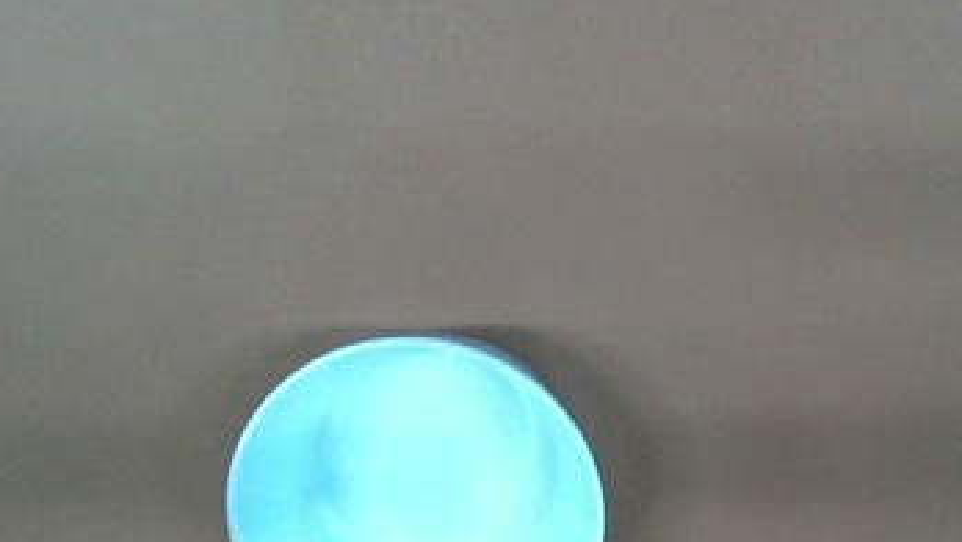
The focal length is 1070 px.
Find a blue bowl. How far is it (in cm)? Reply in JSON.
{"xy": [413, 488], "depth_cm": 38.2}
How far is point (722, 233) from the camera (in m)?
0.354
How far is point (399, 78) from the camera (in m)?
0.337
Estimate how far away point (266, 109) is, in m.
0.340
